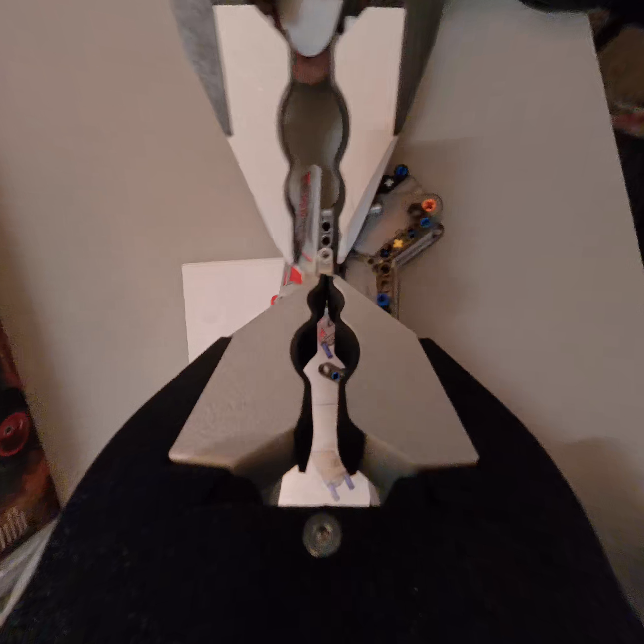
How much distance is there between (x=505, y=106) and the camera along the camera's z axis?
20.0cm

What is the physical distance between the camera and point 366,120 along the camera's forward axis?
130 mm

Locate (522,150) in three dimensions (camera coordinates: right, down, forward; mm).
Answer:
(129, -110, 202)

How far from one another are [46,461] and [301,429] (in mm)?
257

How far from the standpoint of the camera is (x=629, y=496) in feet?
0.71

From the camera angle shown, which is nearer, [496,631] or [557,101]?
[496,631]

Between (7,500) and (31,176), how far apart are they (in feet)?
0.68

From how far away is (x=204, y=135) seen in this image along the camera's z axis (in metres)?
0.21

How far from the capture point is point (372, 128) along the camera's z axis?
5.18 inches

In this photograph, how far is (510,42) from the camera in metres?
0.20

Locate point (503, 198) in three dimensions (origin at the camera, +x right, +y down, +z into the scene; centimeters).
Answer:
(11.8, -8.0, 20.5)

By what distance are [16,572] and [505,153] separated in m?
0.43

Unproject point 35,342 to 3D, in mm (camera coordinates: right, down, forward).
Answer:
(-197, 14, 225)

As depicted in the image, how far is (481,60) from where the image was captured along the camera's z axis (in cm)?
19.8

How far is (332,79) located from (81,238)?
195 millimetres

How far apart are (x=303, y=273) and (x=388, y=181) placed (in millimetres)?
67

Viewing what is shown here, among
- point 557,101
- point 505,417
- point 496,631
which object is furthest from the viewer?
point 557,101

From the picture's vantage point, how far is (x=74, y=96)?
209mm

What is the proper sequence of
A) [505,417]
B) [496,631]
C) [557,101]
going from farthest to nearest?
[557,101], [505,417], [496,631]

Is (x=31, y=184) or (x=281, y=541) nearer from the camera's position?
(x=281, y=541)

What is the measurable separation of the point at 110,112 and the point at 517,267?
285 mm

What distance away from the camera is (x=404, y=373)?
3.35 inches

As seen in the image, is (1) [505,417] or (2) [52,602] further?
(1) [505,417]
